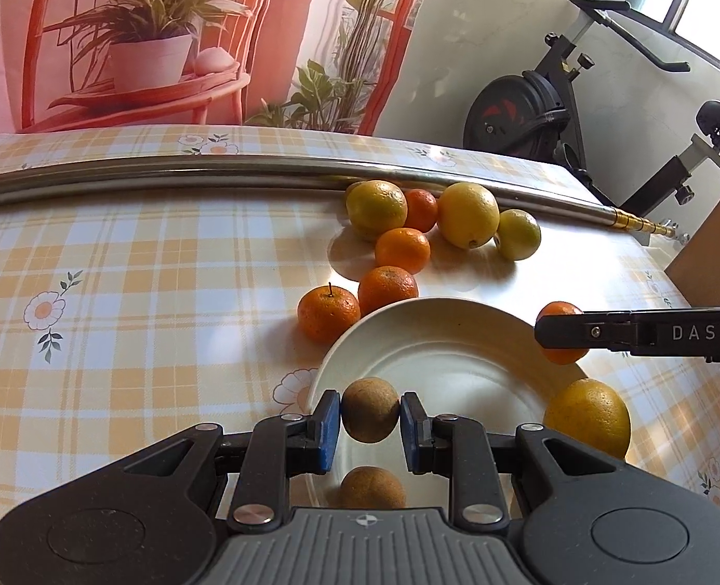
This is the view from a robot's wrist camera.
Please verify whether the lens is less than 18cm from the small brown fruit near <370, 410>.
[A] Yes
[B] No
A
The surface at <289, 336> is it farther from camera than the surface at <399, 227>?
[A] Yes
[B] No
B
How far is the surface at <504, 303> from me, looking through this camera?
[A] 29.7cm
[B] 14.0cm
A
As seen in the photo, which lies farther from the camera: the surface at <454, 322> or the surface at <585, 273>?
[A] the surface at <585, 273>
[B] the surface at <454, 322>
A
